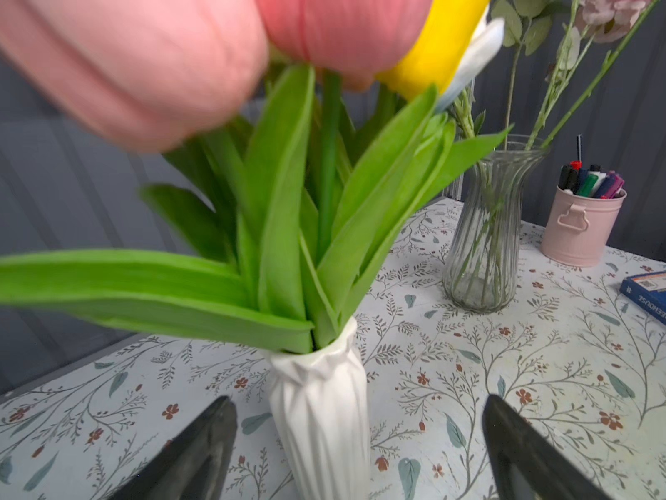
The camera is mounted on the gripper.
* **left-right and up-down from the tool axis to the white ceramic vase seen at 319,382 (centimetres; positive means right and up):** [-1.9, -3.4]
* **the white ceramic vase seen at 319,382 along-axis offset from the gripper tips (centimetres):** 3.8
